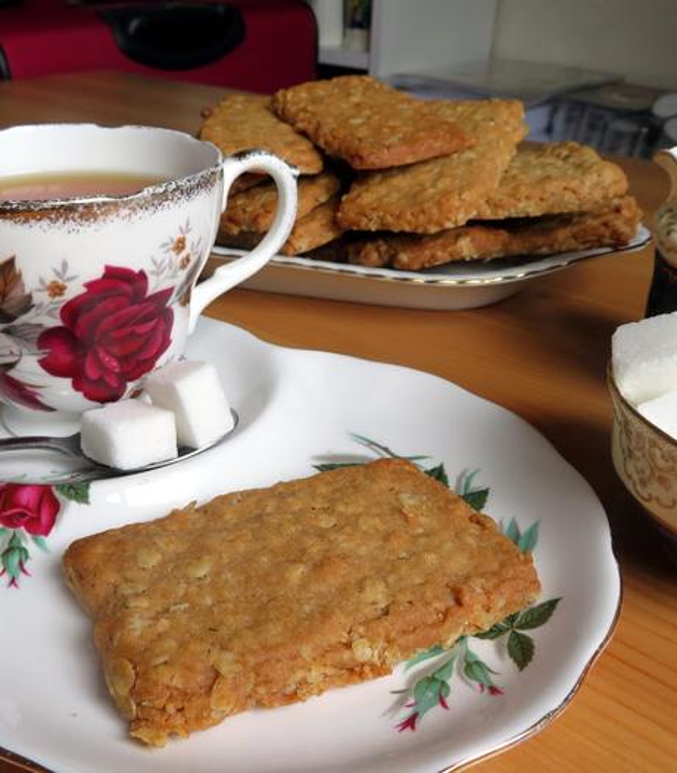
Of the white sugar cube near (x=128, y=435) and the golden brown biscuit near (x=289, y=592), the one with the larger depth is the white sugar cube.
The teacup handle near (x=268, y=240) appears at a camera distance of 33.9 cm.
The width across the white sugar cube near (x=128, y=435) works out to 1.4 cm.
At its longest, the teacup handle near (x=268, y=240) measures roughly 4.6 cm.
The distance separating the teacup handle near (x=268, y=240) and the white sugar cube near (x=128, y=435) is roughly 7.6 cm.
